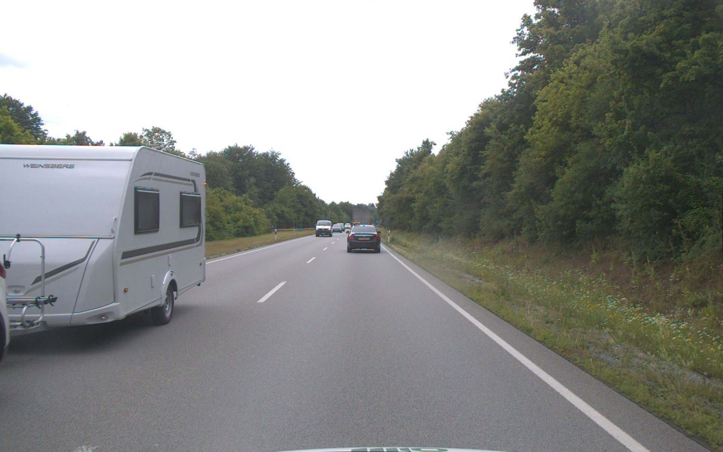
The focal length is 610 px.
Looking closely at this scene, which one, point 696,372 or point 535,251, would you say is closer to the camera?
point 696,372

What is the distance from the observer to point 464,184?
3636 cm

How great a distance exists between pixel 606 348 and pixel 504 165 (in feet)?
74.6

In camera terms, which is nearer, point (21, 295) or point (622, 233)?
point (21, 295)

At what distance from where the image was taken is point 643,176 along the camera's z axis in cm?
1438

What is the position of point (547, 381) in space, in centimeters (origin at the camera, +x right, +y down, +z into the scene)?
(177, 149, 597)

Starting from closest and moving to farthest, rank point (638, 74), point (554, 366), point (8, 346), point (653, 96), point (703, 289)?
point (8, 346), point (554, 366), point (703, 289), point (638, 74), point (653, 96)

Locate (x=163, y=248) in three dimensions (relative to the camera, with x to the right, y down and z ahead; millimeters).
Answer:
(-2989, 367, 8920)

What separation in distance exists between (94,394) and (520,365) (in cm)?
426

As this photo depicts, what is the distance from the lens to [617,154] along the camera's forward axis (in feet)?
57.3

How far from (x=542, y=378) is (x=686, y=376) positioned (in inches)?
56.0

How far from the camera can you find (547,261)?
2143cm

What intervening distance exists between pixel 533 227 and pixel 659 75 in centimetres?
1004

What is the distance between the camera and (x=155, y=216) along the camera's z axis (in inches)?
345

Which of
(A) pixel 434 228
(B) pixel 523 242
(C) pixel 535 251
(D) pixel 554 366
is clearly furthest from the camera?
(A) pixel 434 228

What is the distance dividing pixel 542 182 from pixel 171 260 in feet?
52.0

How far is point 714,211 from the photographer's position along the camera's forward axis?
1303cm

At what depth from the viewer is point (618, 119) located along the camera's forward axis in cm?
1728

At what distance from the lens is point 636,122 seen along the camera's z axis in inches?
644

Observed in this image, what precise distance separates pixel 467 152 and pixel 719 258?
77.2 feet

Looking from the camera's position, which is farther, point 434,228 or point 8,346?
point 434,228

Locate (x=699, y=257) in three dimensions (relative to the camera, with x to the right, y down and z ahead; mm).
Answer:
(7030, 710, 12874)

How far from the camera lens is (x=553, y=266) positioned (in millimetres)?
20355
